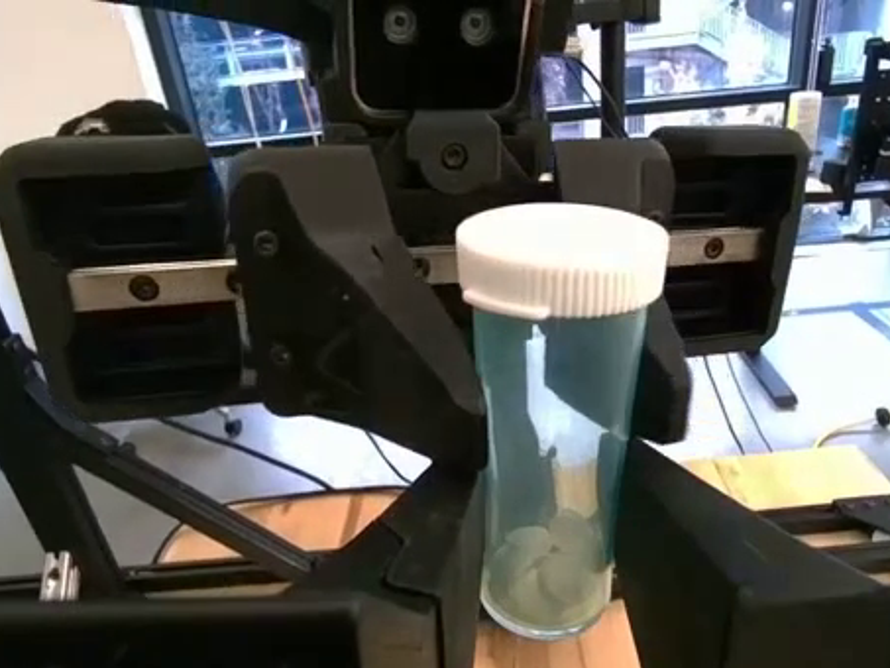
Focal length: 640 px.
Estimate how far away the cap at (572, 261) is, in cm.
8.3
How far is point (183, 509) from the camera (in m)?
0.503
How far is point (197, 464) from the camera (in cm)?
214.4
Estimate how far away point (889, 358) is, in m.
2.474
